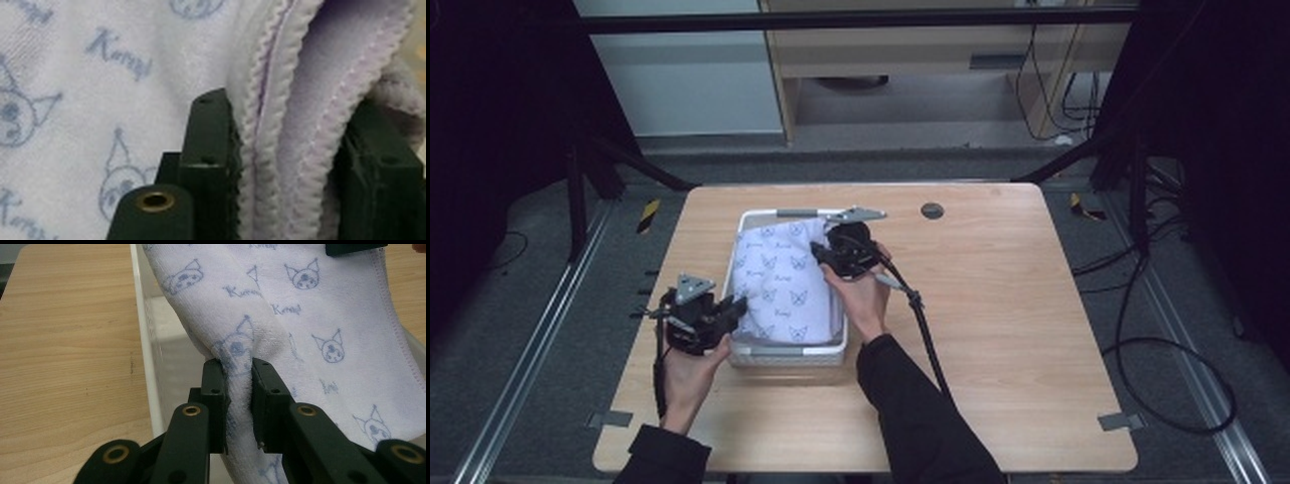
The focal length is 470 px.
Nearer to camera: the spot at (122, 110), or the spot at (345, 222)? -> The spot at (345, 222).
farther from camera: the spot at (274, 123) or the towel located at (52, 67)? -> The towel located at (52, 67).
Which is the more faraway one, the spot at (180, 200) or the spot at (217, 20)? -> The spot at (217, 20).
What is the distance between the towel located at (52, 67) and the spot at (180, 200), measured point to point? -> ~8.4 centimeters.
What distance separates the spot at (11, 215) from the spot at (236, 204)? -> ~7.0 centimeters.
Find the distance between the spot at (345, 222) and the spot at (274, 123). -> ~2.3 centimeters.
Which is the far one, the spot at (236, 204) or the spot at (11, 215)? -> The spot at (11, 215).
